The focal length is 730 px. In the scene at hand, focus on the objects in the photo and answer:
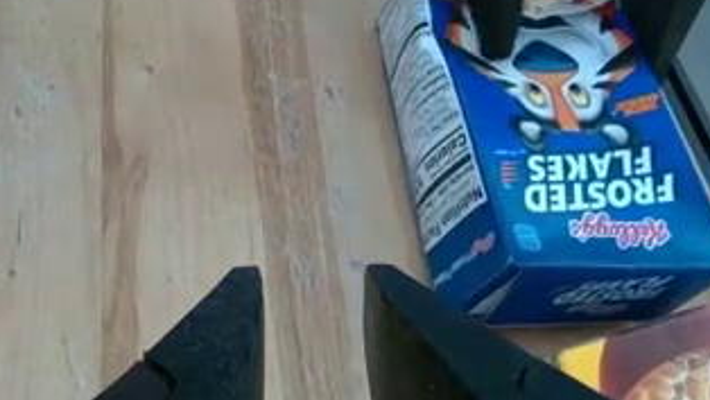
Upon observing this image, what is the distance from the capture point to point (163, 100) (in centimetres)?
22.5

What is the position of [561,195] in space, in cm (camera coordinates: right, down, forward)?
(5.6, -0.2, 21.5)

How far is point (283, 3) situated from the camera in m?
0.267

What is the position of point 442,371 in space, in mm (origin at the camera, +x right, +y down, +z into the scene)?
(8, 17, 77)

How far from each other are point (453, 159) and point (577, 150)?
3.6 centimetres

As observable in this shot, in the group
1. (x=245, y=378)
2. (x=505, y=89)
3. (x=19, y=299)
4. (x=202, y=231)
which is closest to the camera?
(x=245, y=378)

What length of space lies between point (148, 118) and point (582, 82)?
136 mm

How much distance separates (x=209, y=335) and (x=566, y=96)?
0.591ft

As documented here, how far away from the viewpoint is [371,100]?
25.9cm

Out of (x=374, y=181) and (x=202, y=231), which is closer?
(x=202, y=231)

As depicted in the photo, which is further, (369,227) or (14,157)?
(369,227)

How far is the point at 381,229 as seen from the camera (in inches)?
9.22

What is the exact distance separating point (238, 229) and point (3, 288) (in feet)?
0.222

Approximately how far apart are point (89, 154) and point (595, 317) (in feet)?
0.525

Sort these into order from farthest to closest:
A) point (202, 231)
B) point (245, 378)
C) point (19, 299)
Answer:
point (202, 231), point (19, 299), point (245, 378)

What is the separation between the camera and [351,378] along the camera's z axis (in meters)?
0.205

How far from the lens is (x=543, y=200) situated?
0.213m

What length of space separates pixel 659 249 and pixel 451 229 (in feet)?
0.182

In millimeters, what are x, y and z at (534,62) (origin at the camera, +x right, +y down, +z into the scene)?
(55, -44, 239)

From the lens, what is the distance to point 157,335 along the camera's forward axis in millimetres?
188

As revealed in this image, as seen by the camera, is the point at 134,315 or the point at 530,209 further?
the point at 530,209

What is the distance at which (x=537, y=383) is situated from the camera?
0.242ft

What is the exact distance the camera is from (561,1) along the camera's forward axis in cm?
25.7
